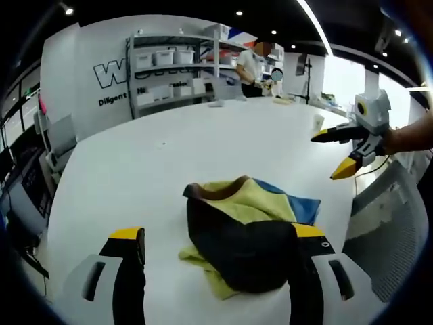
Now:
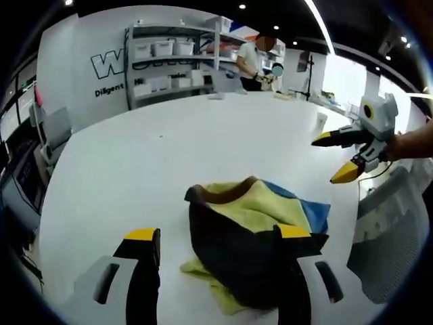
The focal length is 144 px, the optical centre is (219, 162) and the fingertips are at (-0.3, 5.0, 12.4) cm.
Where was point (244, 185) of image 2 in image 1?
[236, 183]
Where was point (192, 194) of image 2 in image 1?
[189, 190]
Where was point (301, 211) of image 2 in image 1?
[287, 205]
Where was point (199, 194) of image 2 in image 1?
[196, 191]
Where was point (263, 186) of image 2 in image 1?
[253, 183]
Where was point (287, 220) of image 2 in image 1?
[274, 213]
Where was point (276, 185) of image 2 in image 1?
[266, 183]
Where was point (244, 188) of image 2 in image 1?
[237, 186]
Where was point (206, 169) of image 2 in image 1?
[205, 171]
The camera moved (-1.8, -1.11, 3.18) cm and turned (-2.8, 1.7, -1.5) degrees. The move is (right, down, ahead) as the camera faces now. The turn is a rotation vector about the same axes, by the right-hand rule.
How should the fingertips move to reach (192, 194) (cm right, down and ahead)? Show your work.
In image 1: (189, 190)
Lens distortion: small
Corrected for the turn = (189, 190) rotated by (2.8, -1.7, 1.5) degrees = (184, 182)
Disparity in y = 182 - 194 = -12 px
Pixels from centre = 182 - 162 = 20 px
Depth = (focal length * move down - pixels from centre * move ahead) / disparity = (144 * (-1.11) - 20 * 3.18) / (-12) = (-159.84 - 63.6) / (-12) = -223.44 / (-12) = 18.6 cm
Right of the camera ~ -3.6 cm
Down from the camera ~ 4.3 cm
Offset = (right, down, depth) - fingertips = (-3.6, 4.3, 18.6) - (-0.3, 5.0, 12.4) = (-3.3, -0.7, 6.2) cm
Would closing now pinch that exact spot? no
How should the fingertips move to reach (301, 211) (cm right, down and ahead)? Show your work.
In image 1: (287, 205)
Lens distortion: too large to triangulate
Depth by eye ~ 16.9 cm
Right of the camera ~ 11.5 cm
Down from the camera ~ 6.9 cm
Offset = (right, down, depth) - fingertips = (11.5, 6.9, 16.9) - (-0.3, 5.0, 12.4) = (11.8, 1.9, 4.5) cm
Would closing now pinch that exact spot? no
